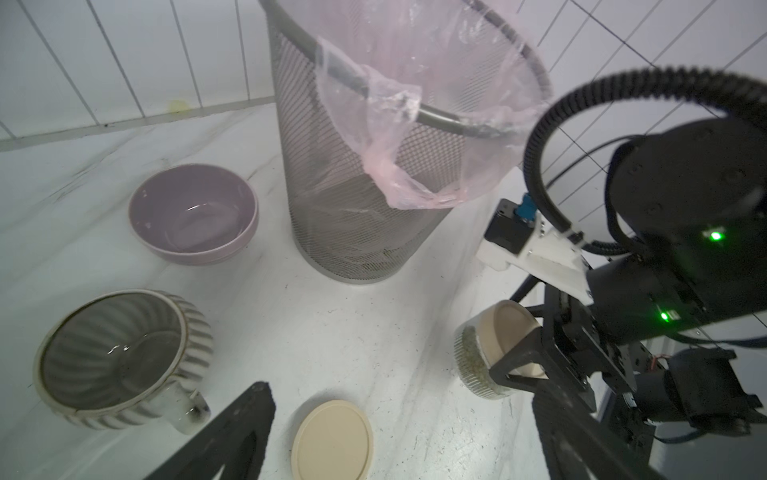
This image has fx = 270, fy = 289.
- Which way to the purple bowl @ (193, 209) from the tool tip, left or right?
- Left
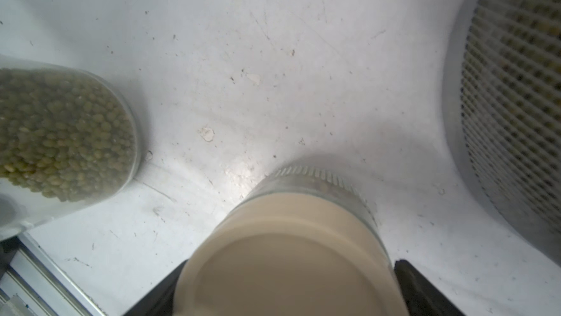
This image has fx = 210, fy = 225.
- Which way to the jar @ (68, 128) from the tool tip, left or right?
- Left
